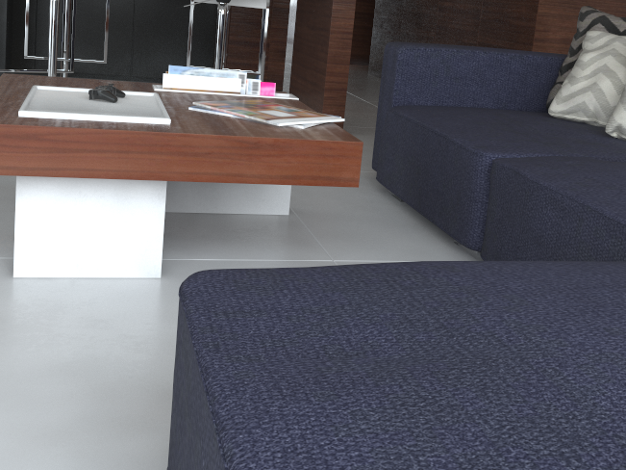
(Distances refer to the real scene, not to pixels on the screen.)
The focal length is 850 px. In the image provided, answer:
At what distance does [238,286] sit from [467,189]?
4.16 ft

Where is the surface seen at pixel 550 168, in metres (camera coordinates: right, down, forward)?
(0.55, -0.15, 1.94)

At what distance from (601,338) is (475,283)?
0.20 metres

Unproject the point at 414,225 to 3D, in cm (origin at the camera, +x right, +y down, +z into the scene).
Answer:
(30, -3, 251)

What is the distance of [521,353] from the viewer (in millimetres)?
846

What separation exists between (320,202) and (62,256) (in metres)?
1.02

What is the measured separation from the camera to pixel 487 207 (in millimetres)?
2142

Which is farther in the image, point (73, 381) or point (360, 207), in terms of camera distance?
point (360, 207)

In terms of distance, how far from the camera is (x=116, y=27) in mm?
5030

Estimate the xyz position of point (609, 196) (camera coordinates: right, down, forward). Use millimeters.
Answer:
(597, -76, 1695)

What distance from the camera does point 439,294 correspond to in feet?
3.33

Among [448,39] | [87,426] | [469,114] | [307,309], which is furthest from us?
[448,39]

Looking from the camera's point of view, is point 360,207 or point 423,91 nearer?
point 360,207

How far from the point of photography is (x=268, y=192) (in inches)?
96.6

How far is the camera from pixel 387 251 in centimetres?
223

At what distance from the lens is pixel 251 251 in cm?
213

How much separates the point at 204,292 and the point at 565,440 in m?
0.46

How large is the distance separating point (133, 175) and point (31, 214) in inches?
9.6

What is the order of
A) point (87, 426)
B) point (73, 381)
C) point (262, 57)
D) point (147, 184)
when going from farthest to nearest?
point (262, 57) → point (147, 184) → point (73, 381) → point (87, 426)

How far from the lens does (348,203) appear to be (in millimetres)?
2693

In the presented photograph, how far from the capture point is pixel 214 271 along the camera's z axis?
3.56 ft

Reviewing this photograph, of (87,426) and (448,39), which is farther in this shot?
(448,39)

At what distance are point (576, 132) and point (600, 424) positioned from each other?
1853mm
